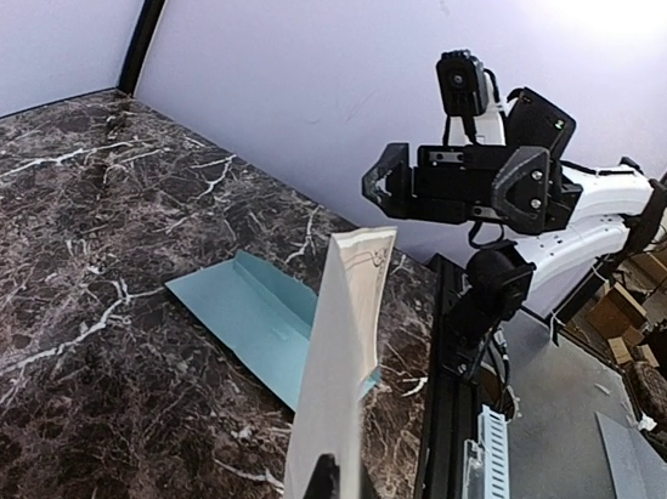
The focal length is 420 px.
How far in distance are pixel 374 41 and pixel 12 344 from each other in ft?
2.15

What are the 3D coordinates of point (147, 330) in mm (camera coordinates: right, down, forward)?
(-171, 75, 353)

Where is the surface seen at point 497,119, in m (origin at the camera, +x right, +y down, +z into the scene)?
(0.137, -0.108, 0.319)

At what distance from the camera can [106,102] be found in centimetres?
64.1

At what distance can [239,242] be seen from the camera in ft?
1.72

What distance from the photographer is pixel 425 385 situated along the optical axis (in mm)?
475

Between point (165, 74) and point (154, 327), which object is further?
point (165, 74)

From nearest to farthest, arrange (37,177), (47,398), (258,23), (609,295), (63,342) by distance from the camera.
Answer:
(47,398)
(63,342)
(37,177)
(258,23)
(609,295)

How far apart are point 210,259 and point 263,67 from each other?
414 millimetres

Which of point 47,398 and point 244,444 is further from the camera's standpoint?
point 244,444

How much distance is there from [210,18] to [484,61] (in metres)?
0.50

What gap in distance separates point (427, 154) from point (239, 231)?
282 millimetres

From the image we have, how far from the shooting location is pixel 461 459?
0.40 m

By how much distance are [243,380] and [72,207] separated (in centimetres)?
28.3

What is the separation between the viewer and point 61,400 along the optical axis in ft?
0.85

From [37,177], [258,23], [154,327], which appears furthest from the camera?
[258,23]

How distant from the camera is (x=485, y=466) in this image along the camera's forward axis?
0.40 meters

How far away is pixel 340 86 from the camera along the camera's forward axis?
2.255ft

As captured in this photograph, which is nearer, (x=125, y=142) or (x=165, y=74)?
(x=125, y=142)

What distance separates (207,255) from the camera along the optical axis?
1.556 feet

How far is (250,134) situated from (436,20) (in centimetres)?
39.9

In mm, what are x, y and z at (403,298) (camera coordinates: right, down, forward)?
(103, 71, 603)

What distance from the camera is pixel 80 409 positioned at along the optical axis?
26.3cm
